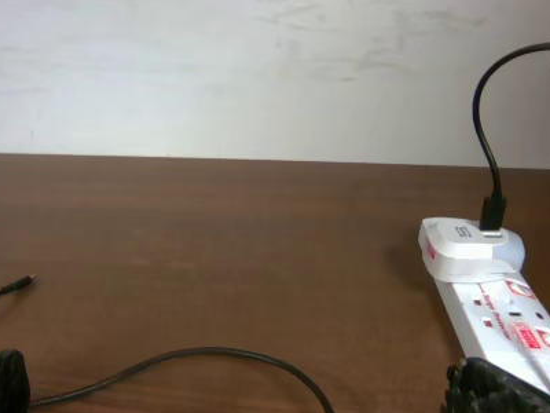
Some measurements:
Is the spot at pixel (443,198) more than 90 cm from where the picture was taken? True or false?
false
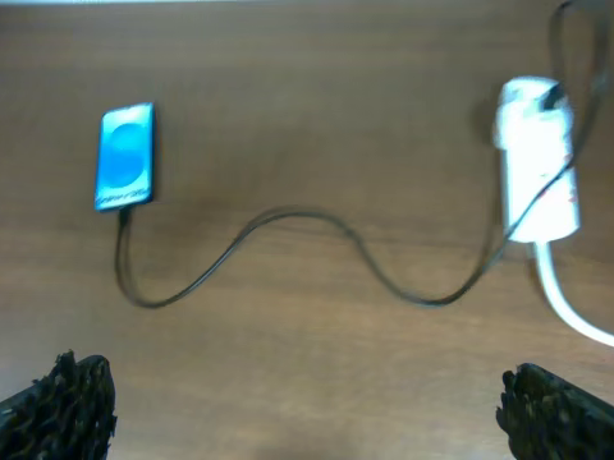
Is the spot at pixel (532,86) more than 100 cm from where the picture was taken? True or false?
false
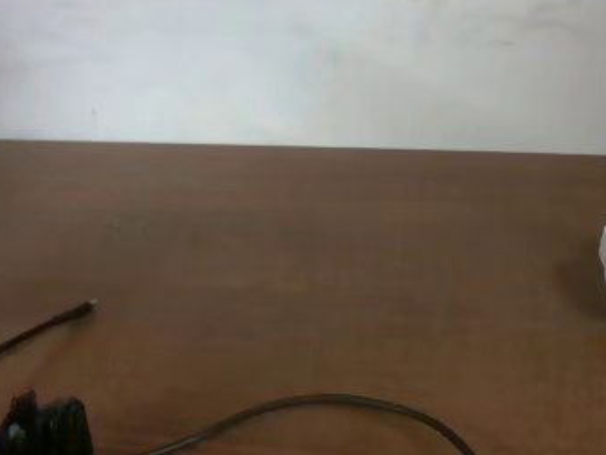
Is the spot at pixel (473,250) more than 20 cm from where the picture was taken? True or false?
true
